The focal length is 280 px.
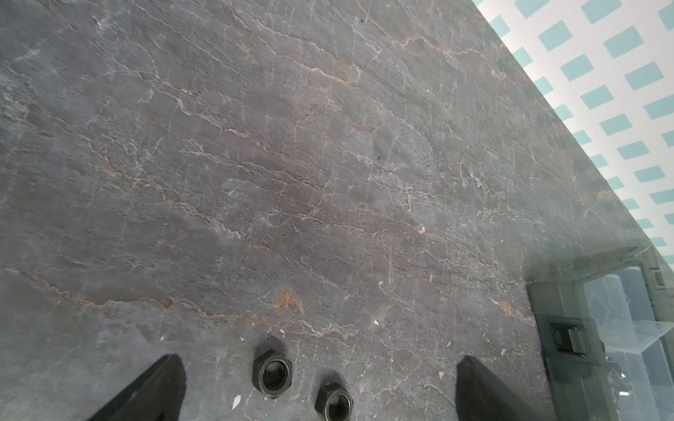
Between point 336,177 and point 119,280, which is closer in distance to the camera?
point 119,280

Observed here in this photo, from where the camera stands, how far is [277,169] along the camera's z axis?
19.9 cm

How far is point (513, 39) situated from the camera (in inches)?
17.94

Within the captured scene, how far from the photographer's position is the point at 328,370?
188 mm

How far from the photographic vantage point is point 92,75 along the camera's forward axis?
15.0cm

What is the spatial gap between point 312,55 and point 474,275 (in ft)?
0.801

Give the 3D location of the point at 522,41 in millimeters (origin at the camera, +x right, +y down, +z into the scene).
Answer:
(281, -241, 454)

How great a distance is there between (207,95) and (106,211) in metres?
0.092

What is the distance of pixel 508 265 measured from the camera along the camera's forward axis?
12.62 inches

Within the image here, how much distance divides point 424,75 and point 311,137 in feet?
0.552

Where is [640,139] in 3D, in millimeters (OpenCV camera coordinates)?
(486, -107, 492)

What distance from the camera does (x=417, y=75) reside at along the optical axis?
0.306 metres

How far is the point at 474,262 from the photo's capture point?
0.958ft

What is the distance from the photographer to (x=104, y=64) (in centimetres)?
15.5

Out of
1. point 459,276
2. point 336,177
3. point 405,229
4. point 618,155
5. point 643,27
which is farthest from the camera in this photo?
point 618,155

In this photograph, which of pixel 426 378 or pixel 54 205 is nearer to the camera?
pixel 54 205

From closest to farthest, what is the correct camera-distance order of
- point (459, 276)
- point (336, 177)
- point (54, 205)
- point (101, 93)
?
point (54, 205) → point (101, 93) → point (336, 177) → point (459, 276)

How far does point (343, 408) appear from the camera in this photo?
179mm

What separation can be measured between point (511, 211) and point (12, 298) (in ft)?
1.377

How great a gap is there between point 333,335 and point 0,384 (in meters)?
0.166

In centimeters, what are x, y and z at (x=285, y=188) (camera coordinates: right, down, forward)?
(-3.7, -1.5, 20.0)

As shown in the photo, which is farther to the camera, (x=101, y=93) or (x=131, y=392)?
(x=101, y=93)

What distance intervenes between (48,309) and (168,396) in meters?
0.087
